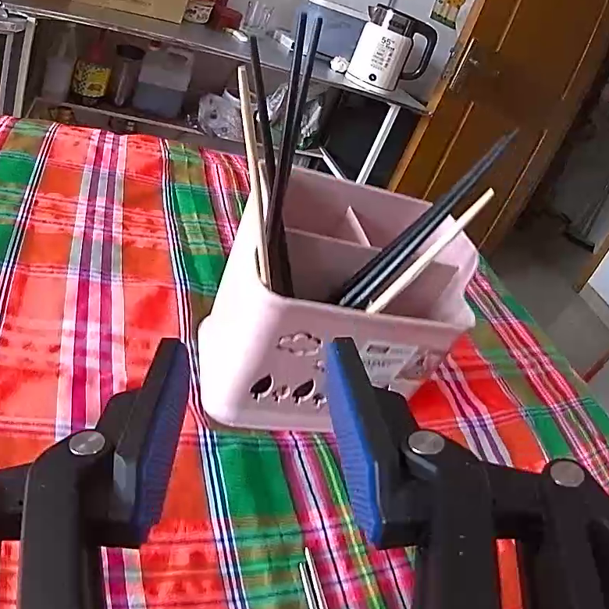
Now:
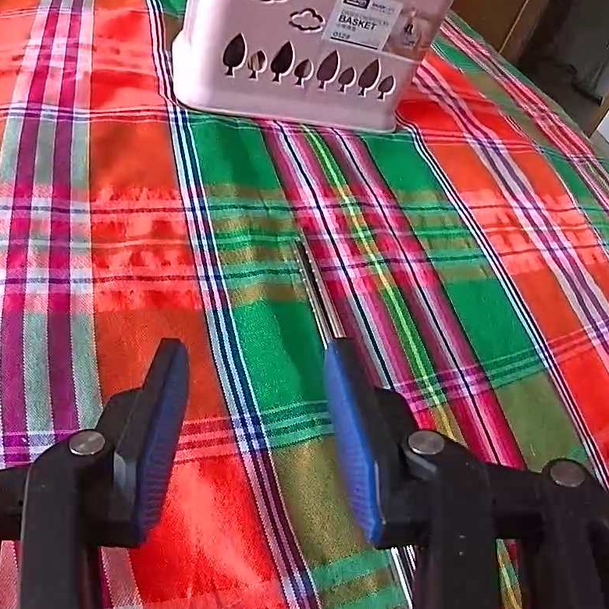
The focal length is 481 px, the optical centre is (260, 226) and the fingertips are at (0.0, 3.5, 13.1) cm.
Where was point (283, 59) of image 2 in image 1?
[305, 389]
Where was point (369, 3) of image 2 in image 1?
[389, 349]
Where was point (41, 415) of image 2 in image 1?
out of view
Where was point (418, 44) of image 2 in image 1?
[428, 371]
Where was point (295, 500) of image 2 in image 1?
out of view
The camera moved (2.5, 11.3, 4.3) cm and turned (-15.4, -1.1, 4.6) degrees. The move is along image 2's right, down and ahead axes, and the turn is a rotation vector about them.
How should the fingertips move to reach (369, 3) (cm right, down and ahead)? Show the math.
Match in image 1: (389, 349)
Lens distortion: too large to triangulate
Estimated depth ≈ 23.6 cm
Right of the camera ≈ 5.9 cm
Down from the camera ≈ -12.1 cm
From the fingertips = (right, down, depth) - fingertips = (5.9, -12.1, 23.6) - (0.0, 3.5, 13.1) = (5.9, -15.6, 10.5) cm
Between the fingers? no
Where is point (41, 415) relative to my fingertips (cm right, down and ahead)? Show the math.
Match in image 1: out of view, so can't triangulate
Estimated depth ≈ 13.4 cm
Right of the camera ≈ -7.0 cm
Down from the camera ≈ 6.0 cm
From the fingertips = (right, down, depth) - fingertips = (-7.0, 6.0, 13.4) - (0.0, 3.5, 13.1) = (-7.0, 2.5, 0.3) cm
Between the fingers? no
